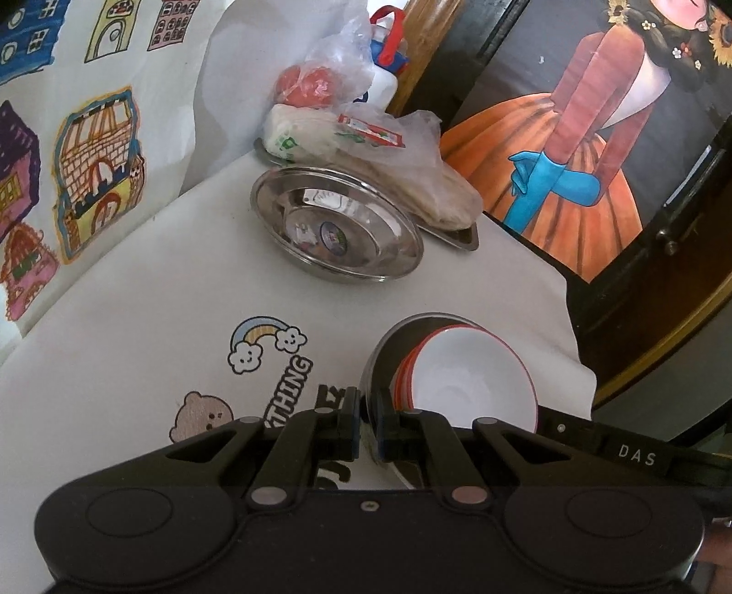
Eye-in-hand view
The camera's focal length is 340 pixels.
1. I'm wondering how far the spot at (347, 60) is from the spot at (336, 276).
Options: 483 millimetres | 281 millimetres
281 millimetres
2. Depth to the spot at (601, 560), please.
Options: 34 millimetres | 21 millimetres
34 millimetres
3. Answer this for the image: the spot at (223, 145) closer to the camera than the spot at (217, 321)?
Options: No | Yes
No
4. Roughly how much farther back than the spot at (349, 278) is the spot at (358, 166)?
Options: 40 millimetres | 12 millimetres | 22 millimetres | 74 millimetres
74 millimetres
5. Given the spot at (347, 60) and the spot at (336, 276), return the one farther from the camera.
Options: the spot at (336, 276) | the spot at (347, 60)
the spot at (347, 60)
